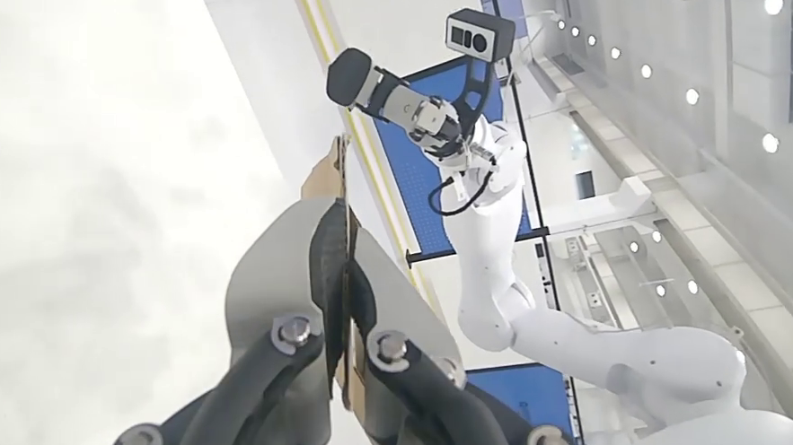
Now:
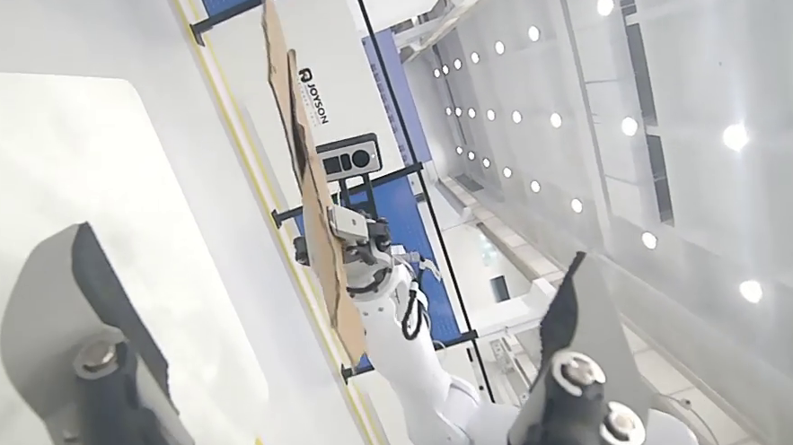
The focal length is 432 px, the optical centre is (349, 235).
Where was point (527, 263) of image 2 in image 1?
[621, 159]
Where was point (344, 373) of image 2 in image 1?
[408, 258]
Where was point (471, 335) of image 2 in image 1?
[542, 232]
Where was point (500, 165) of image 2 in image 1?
[608, 44]
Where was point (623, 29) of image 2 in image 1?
out of view
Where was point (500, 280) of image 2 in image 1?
[587, 175]
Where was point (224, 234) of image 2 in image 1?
[296, 116]
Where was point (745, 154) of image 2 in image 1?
out of view
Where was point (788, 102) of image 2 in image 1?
out of view
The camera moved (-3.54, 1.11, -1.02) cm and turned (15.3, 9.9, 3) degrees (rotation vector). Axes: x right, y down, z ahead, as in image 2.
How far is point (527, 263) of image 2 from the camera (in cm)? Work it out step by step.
Same point in image 1: (621, 159)
Lens distortion: small
With the camera's turn undone = (621, 159) rotated by (-15.3, -9.9, -3) degrees = (522, 266)
Disparity in x = 522 - 527 = -5 px, too small to triangulate
Estimated depth ≈ 654.5 cm
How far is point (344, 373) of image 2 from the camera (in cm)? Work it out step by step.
Same point in image 1: (408, 258)
Lens distortion: small
With the camera's turn undone = (408, 258) rotated by (-15.3, -9.9, -3) degrees = (338, 376)
Disparity in x = 338 - 344 = -6 px, too small to triangulate
Estimated depth ≈ 366.6 cm
